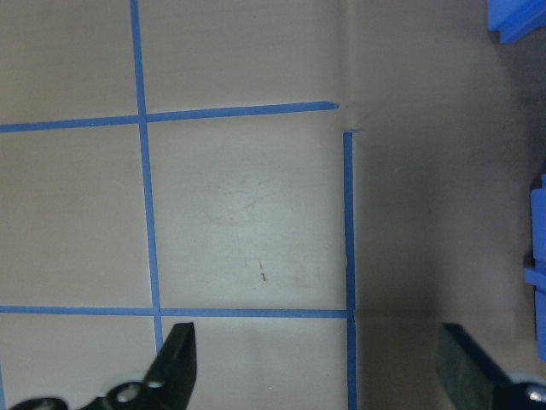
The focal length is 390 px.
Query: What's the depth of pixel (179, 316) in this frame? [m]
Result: approx. 0.492 m
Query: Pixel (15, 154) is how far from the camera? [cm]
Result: approx. 50.1 cm
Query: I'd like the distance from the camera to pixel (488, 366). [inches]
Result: approx. 4.4 in
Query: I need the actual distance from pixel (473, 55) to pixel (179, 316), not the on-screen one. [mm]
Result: approx. 445 mm
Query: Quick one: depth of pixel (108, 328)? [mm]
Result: approx. 509 mm
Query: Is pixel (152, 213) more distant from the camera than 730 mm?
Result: nope
